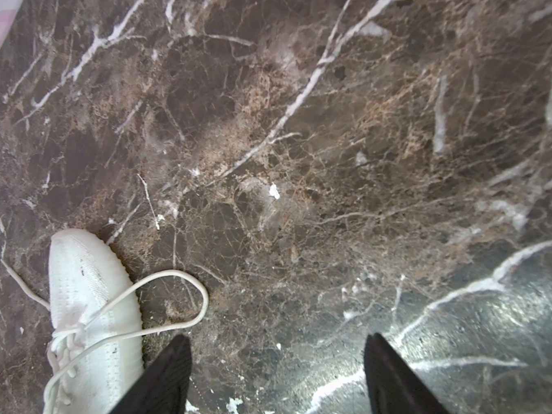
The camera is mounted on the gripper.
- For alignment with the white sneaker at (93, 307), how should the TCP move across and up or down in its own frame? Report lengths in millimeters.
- Left: 176 mm and down: 126 mm
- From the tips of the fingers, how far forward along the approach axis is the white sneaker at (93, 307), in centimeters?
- 13.3 cm
